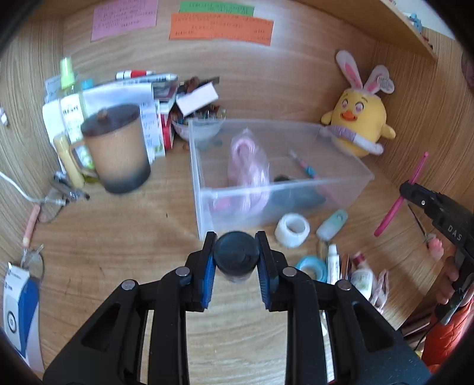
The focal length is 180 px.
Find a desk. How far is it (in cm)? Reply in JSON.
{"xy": [124, 252], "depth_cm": 17.9}
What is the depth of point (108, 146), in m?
0.18
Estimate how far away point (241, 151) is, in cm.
22.6
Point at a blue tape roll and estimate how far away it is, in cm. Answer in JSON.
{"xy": [311, 266], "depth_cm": 18.6}
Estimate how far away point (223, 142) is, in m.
0.31
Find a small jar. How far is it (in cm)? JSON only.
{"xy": [235, 256], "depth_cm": 9.5}
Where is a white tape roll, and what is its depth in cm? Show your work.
Position in the image: (292, 229)
Edge pixels: (284, 246), (300, 214)
Apparent size = sqrt((300 - 284)^2 + (246 - 214)^2) = 36 px
True size ≈ 4.4 cm
Distance from the camera = focal length * true size / apparent size = 180 * 4.4 / 36 = 22.0 cm
